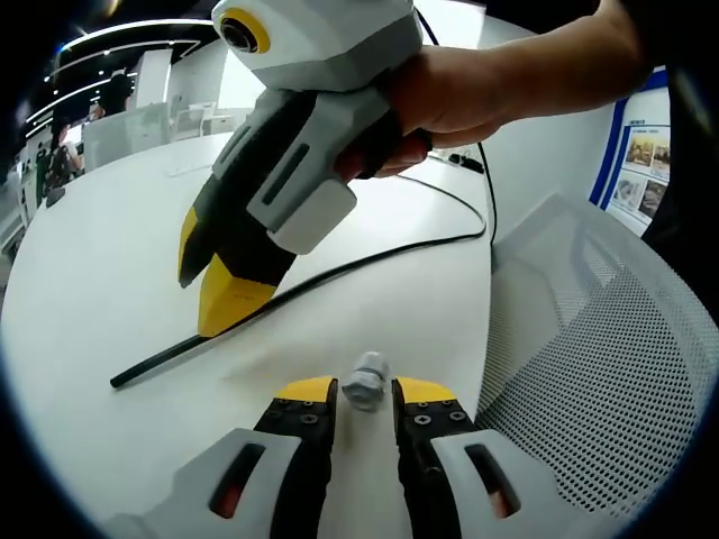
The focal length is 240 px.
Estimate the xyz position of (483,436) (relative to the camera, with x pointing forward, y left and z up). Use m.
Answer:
(0.055, -0.038, -0.052)

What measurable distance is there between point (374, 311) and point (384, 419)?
88mm

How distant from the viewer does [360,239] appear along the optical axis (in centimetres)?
27.4

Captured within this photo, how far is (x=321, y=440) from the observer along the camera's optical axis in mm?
61

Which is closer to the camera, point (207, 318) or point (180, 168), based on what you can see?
point (207, 318)

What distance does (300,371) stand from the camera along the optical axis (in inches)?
5.25

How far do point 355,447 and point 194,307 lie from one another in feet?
0.48

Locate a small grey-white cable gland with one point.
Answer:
[365,381]

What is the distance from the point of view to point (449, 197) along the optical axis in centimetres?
55.9

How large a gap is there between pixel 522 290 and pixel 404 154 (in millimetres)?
243

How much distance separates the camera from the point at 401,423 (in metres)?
0.07

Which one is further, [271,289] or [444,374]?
[444,374]

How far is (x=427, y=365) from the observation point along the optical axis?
156 mm

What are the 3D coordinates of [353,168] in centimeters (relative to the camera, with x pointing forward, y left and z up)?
(8.9, 0.4, 4.2)

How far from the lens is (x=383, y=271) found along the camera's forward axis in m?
0.23

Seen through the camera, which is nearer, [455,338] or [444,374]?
[444,374]

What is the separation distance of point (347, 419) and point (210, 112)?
4058 millimetres

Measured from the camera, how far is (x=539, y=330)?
0.18 meters
